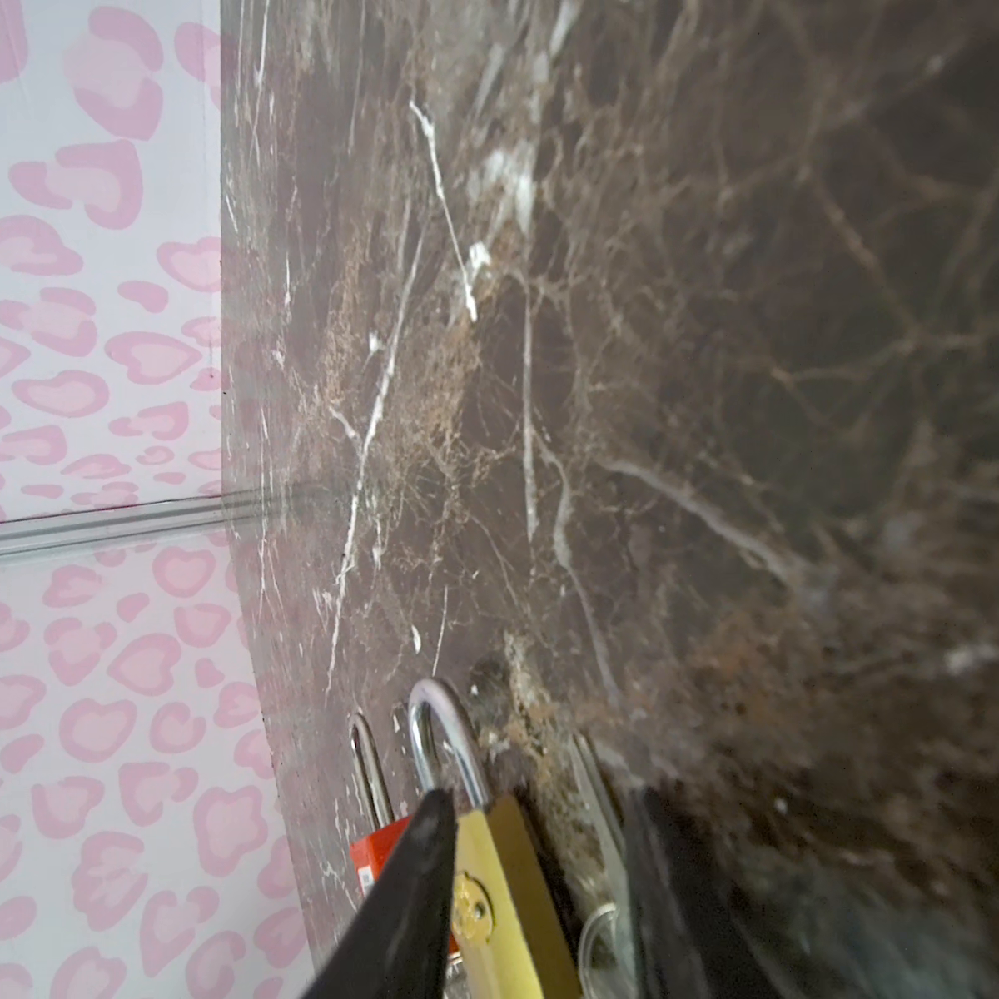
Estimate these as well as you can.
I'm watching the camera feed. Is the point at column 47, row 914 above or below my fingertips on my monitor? below
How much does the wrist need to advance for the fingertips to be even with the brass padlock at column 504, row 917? 8 millimeters
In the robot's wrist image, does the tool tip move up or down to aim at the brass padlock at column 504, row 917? down
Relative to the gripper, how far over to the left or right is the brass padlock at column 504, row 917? 6 millimeters left
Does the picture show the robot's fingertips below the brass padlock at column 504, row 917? no
